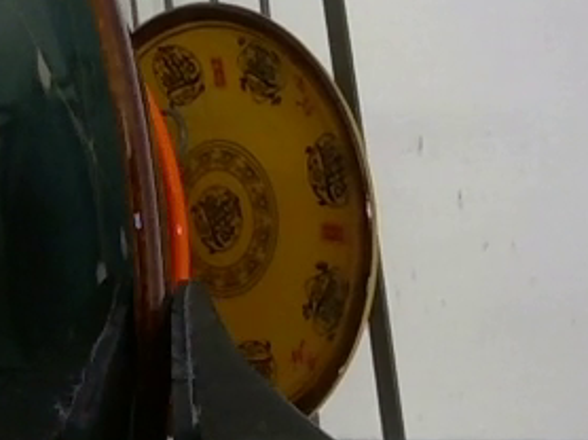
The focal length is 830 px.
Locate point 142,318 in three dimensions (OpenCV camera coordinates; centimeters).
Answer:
(-2.4, 1.5, 12.7)

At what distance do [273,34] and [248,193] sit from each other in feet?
0.183

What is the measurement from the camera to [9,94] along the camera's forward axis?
0.514 feet

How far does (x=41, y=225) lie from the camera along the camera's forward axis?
0.490 ft

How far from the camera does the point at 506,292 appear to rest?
461 millimetres

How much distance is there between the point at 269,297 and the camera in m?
0.274

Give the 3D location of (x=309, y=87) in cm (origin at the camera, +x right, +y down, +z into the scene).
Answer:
(0.4, -4.0, 25.4)

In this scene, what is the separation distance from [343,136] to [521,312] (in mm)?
252

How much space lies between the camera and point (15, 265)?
0.506 feet

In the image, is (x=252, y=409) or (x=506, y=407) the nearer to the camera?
(x=252, y=409)

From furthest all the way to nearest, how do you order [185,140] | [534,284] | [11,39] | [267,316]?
[534,284], [185,140], [267,316], [11,39]

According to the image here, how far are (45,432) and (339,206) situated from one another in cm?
18.1

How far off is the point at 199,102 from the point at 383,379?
4.47 inches

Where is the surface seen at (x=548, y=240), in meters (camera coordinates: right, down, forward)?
(0.139, 0.011, 0.482)

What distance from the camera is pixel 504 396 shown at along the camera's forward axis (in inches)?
17.85

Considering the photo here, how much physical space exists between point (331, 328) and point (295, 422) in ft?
0.568

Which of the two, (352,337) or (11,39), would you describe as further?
(352,337)

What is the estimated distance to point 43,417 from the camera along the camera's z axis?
0.083 metres

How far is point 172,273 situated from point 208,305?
0.014 m

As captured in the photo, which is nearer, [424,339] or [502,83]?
[424,339]

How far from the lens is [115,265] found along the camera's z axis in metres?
0.132

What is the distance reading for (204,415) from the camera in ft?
0.280

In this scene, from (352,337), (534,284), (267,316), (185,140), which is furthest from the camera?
(534,284)
